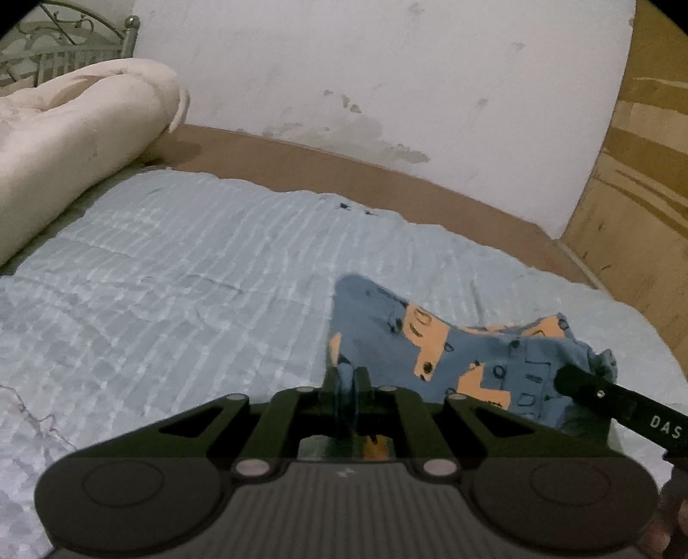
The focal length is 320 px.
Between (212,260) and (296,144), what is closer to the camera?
(212,260)

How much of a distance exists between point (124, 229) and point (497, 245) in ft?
2.803

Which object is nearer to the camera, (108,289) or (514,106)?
(108,289)

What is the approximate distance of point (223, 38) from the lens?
37.46 inches

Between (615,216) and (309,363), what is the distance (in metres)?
1.326

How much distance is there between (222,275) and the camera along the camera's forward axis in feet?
0.995

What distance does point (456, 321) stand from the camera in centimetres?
34.5

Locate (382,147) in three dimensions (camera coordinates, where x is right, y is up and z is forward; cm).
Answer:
(14.4, 61.7, 120.3)

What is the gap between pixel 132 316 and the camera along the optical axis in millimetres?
226

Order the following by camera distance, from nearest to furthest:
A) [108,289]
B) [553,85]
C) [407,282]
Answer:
[108,289]
[407,282]
[553,85]

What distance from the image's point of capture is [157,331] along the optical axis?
8.77 inches

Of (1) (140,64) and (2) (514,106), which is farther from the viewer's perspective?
(2) (514,106)

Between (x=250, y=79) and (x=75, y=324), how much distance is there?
1.299 meters

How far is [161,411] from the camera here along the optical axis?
0.554ft

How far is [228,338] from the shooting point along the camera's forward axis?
0.790 ft

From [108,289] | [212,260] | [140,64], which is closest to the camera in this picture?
[108,289]

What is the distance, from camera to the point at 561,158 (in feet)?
3.549

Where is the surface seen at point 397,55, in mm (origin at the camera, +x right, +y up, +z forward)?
(198, 948, 973)

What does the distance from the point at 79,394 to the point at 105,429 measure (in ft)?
0.125

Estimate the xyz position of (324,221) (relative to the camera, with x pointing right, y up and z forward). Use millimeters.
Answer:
(-34, 114, 463)

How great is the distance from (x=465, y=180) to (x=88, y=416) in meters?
1.401

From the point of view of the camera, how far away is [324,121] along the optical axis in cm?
116.5

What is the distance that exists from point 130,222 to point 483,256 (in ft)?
1.754
